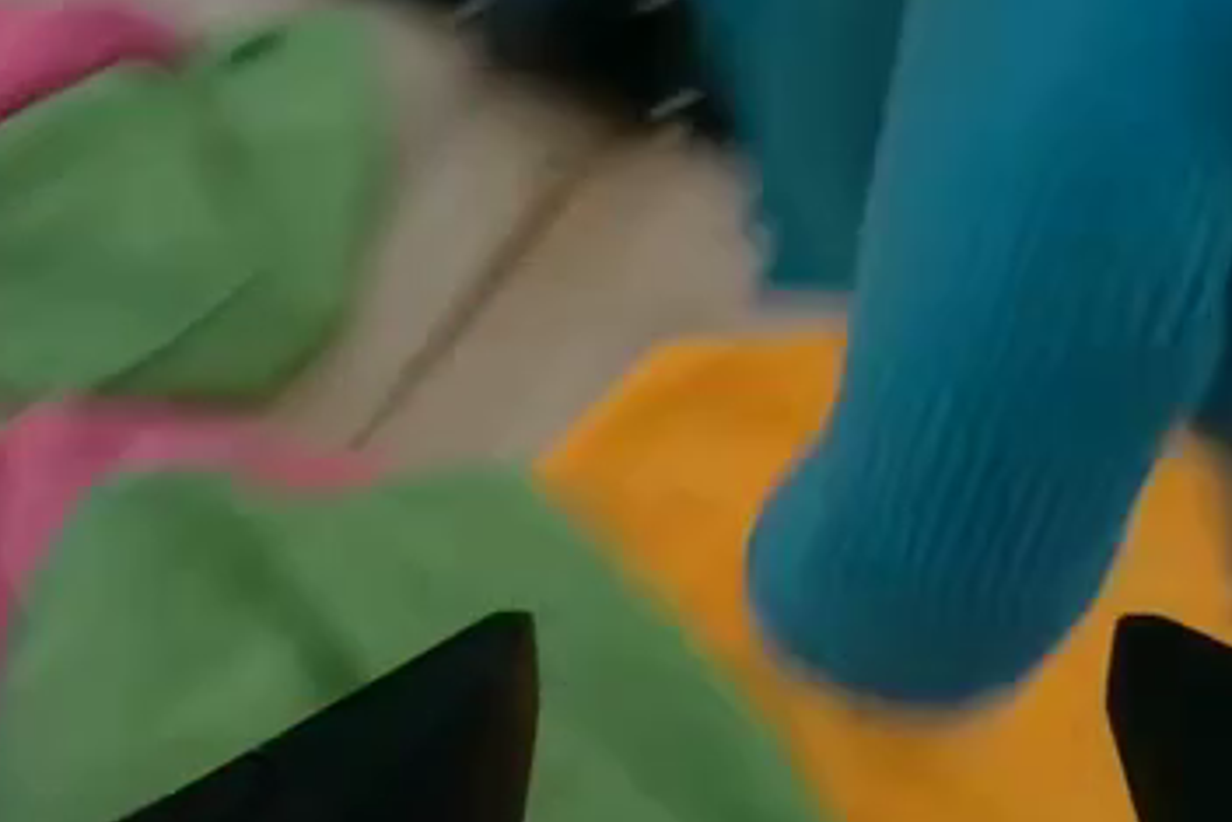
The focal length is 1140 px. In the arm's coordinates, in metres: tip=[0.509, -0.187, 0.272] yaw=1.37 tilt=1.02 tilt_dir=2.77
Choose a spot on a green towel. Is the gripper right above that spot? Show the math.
Green towel: at (225, 596)
Where the gripper would land: (848, 680)
Gap right in the picture ≈ -0.110 m
Gap up in the picture ≈ 0.125 m
Picture right, in the arm's axes = (cos(yaw), sin(yaw)) = (cos(1.37), sin(1.37)) = (0.199, 0.980)
Picture up, in the arm's axes = (-sin(yaw), cos(yaw)) = (-0.980, 0.199)
Move = gap right * picture right + gap up * picture up = -0.110 * (0.199, 0.980) + 0.125 * (-0.980, 0.199) = (-0.144, -0.083) m
New position = tip + move = (0.509, -0.187) + (-0.144, -0.083) = (0.365, -0.270) m
Length of the move = sqrt((-0.144)^2 + (-0.083)^2) = 0.166 m
Lined up (within 0.02 m)? 0.166 >= 0.02, so no
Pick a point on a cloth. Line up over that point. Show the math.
Cloth: at (117, 257)
Where the gripper would land: (848, 680)
Gap right in the picture ≈ -0.187 m
Gap up in the picture ≈ 0.267 m
Picture right, in the arm's axes = (cos(yaw), sin(yaw)) = (cos(1.37), sin(1.37)) = (0.199, 0.980)
Picture up, in the arm's axes = (-sin(yaw), cos(yaw)) = (-0.980, 0.199)
Move = gap right * picture right + gap up * picture up = -0.187 * (0.199, 0.980) + 0.267 * (-0.980, 0.199) = (-0.299, -0.130) m
New position = tip + move = (0.509, -0.187) + (-0.299, -0.130) = (0.210, -0.317) m
Length of the move = sqrt((-0.299)^2 + (-0.130)^2) = 0.326 m
Lined up to begin with (within 0.02 m)? 0.326 >= 0.02, so no
